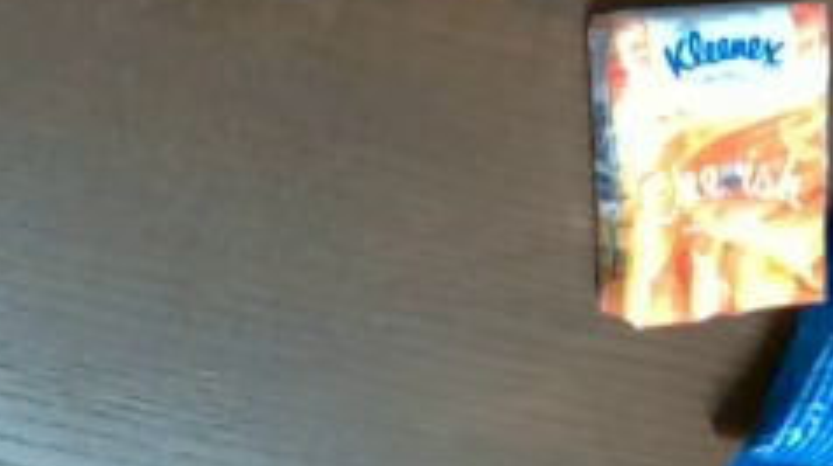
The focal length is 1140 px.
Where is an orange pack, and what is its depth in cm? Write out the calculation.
Position in the image: (708, 75)
Edges: (707, 9), (720, 314)
Size in pixels = sqrt((720 - 707)^2 + (314 - 9)^2) = 305 px
True size: about 7.2 cm
Distance from the camera = focal length * true size / size in pixels = 1140 * 7.2 / 305 = 26.9 cm
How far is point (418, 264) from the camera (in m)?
0.289
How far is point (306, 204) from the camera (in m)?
0.280
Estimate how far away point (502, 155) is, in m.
0.287
